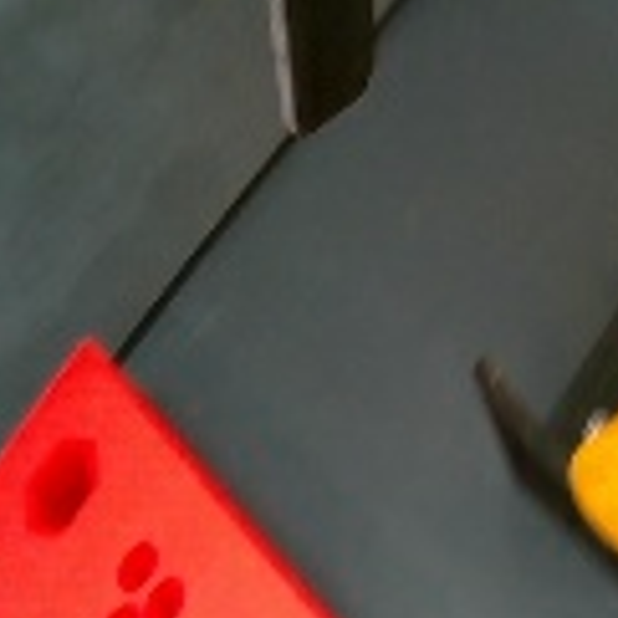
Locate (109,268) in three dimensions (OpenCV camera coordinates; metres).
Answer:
(-0.105, -0.015, 0.454)

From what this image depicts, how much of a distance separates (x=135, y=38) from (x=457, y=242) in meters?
0.192

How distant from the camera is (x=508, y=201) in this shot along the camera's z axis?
396 millimetres

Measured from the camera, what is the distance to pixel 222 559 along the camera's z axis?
32.2 centimetres

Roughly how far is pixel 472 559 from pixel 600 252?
12.4cm

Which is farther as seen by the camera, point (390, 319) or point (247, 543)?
point (390, 319)

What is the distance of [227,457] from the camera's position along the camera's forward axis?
15.95 inches

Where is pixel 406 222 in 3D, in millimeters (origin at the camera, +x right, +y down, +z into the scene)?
(51, -33, 418)

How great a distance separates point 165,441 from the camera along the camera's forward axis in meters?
0.358

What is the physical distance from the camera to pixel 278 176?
470 mm

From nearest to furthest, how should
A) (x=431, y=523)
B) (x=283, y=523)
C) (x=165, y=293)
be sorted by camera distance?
1. (x=431, y=523)
2. (x=283, y=523)
3. (x=165, y=293)

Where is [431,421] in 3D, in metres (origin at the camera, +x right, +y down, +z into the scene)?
(0.057, 0.039, 0.364)

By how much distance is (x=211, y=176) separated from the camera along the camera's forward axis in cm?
46.2

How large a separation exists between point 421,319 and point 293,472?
0.273 feet

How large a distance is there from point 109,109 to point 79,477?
15.1cm

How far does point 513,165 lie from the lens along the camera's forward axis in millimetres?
403

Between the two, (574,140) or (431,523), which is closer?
(431,523)

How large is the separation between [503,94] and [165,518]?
23.8 cm

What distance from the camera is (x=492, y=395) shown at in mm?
279

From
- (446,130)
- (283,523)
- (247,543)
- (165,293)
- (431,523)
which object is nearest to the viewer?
(247,543)

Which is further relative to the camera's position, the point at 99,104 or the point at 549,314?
the point at 99,104

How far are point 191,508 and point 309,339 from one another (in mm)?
103

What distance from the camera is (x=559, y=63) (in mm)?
418
